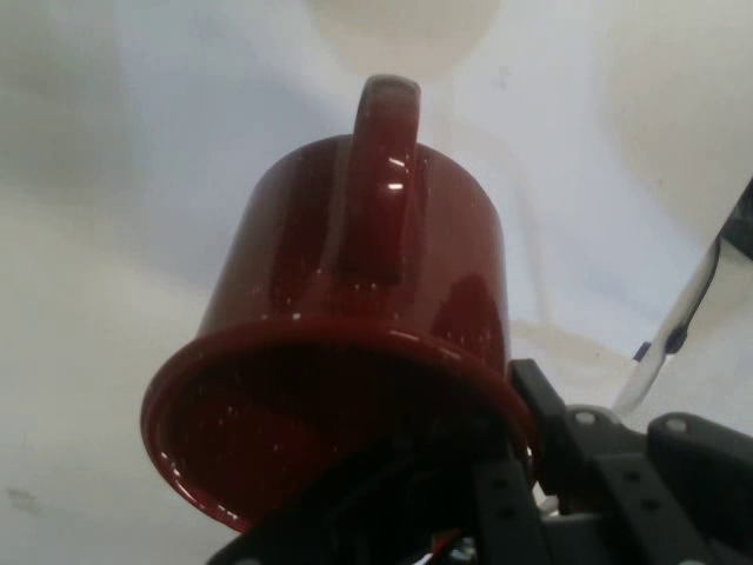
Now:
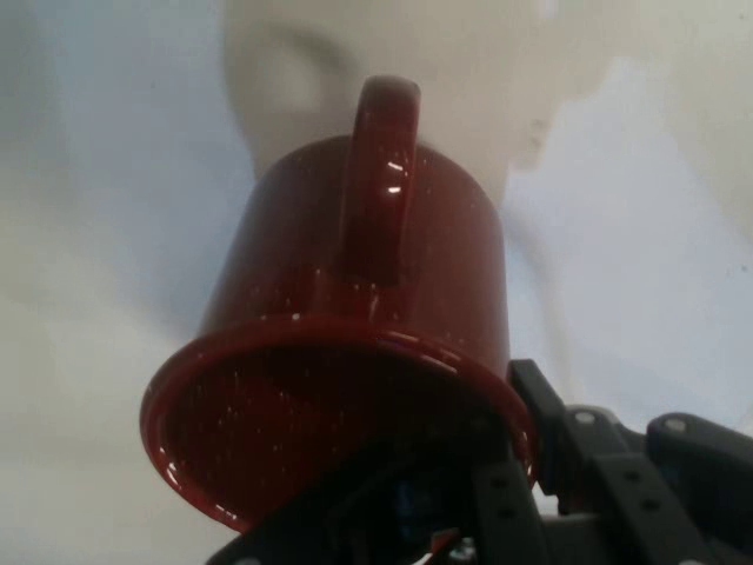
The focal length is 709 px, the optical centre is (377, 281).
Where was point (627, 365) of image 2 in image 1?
[570, 253]
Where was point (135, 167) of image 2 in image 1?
[206, 94]
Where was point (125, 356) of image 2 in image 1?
[187, 251]
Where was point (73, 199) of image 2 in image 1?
[158, 120]
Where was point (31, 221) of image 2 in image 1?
[125, 138]
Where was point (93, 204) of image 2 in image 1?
[172, 123]
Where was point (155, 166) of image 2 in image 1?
[220, 93]
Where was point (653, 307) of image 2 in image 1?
[586, 203]
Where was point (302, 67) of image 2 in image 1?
[330, 16]
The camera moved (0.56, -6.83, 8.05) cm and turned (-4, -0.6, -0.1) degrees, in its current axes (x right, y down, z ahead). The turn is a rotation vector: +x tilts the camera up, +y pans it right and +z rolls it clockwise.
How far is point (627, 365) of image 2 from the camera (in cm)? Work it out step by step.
In image 1: (570, 253)
Lens distortion: small
Without the rotation = (570, 253) rotated by (4, 0.6, 0.1) degrees = (579, 203)
Disparity in y = 203 - 365 = -162 px
Pixels from centre = 203 - 281 = -78 px
Depth = (focal length · move down - pixels from centre · move ahead) / disparity = (709 · (-6.83) - (-78) · 8.05) / (-162) = (-4842.47 - (-627.9)) / (-162) = -4214.57 / (-162) = 26.0 cm
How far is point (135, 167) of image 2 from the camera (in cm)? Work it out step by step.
In image 1: (206, 94)
Lens distortion: small
Without the rotation = (206, 94) rotated by (4, 0.6, 0.1) degrees = (211, 40)
Disparity in y = 40 - 167 = -127 px
Pixels from centre = 40 - 281 = -241 px
Depth = (focal length · move down - pixels from centre · move ahead) / disparity = (709 · (-6.83) - (-241) · 8.05) / (-127) = (-4842.47 - (-1940.05)) / (-127) = -2902.42 / (-127) = 22.9 cm
